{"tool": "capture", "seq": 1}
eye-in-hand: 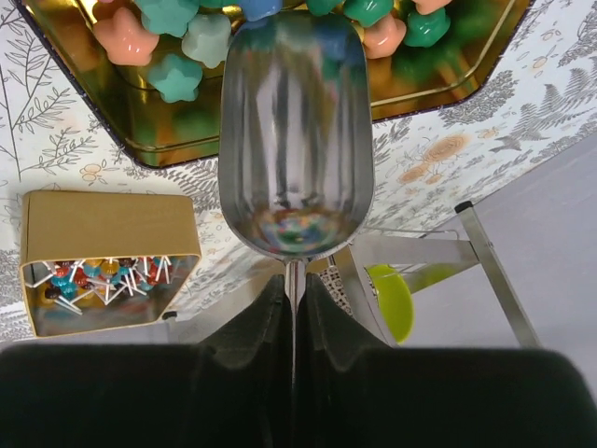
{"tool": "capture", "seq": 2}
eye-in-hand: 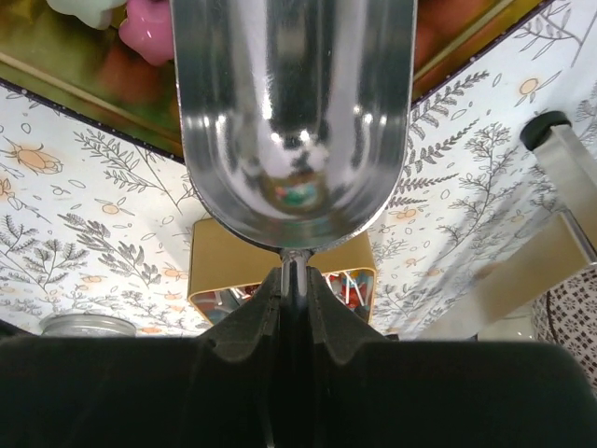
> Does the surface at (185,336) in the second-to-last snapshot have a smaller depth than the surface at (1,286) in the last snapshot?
nope
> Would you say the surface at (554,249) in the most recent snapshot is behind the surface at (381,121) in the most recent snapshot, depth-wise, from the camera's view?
yep
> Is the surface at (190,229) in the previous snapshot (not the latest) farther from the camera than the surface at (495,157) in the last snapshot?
yep
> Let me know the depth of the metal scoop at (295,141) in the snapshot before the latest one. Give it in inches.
5.1
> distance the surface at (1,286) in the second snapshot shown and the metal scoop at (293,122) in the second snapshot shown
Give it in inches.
11.6
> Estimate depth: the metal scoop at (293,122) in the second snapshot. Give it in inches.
4.6
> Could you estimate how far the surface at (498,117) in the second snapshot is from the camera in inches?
7.5
